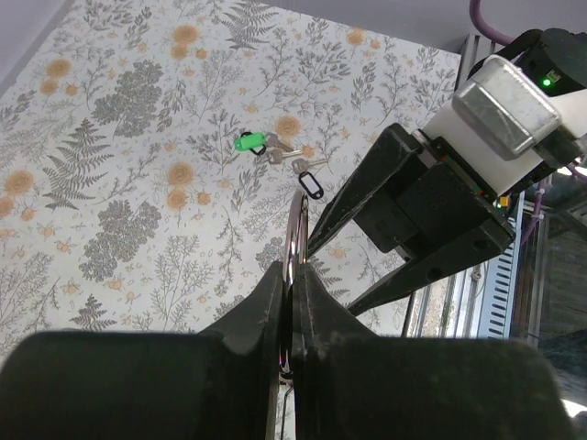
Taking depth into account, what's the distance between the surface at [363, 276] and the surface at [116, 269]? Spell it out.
Thirteen inches

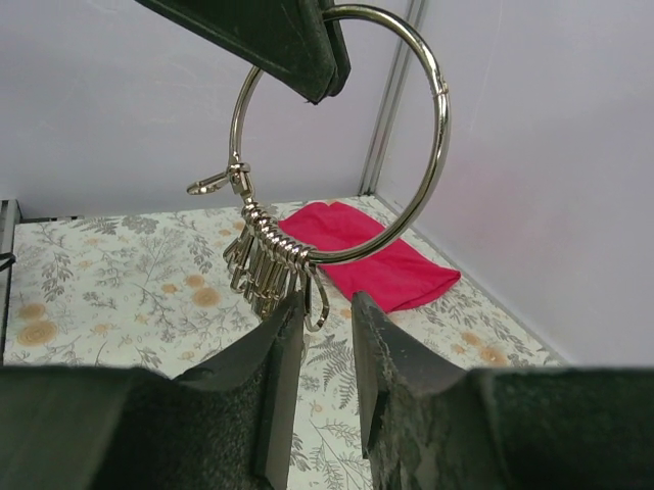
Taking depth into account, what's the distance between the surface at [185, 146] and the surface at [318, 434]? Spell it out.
Twenty-three inches

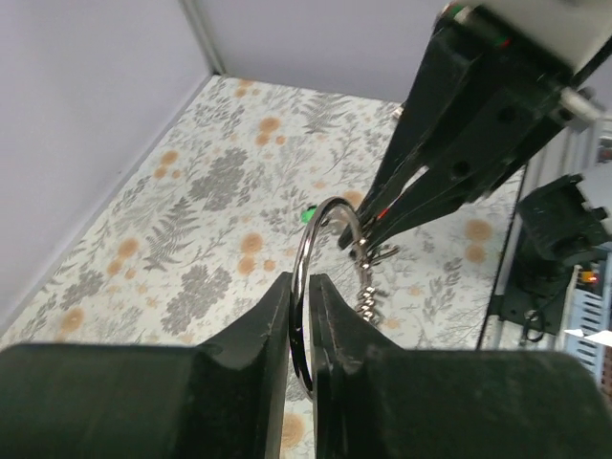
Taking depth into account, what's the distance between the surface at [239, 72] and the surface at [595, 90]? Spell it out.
Twenty-nine inches

